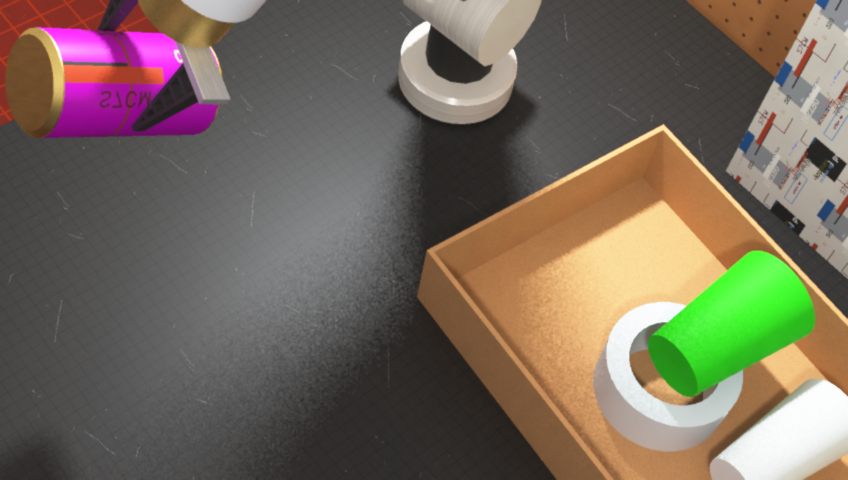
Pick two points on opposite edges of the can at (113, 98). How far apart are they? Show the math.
True span ~ 6.5 cm
Edge pixels: (113, 31), (113, 136)
Apparent span = 136 - 31 = 105 px
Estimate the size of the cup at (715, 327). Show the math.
True span ~ 13.0 cm
Edge pixels: (652, 361), (800, 282)
Apparent span = sqrt((800 - 652)**2 + (361 - 282)**2) = 168 px
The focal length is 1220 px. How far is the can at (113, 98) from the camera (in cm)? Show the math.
Depth = focal length * true span / apparent span = 1220 * 6.5 / 105 = 75.5 cm
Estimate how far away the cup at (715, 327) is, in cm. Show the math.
Depth = focal length * true span / apparent span = 1220 * 13.0 / 168 = 94.4 cm
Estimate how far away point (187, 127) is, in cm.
79.6
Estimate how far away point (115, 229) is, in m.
1.06
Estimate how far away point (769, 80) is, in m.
1.24
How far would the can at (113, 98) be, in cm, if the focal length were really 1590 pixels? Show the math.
Depth = focal length * true span / apparent span = 1590 * 6.5 / 105 = 98.4 cm
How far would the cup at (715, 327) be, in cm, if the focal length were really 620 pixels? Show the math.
Depth = focal length * true span / apparent span = 620 * 13.0 / 168 = 48.0 cm
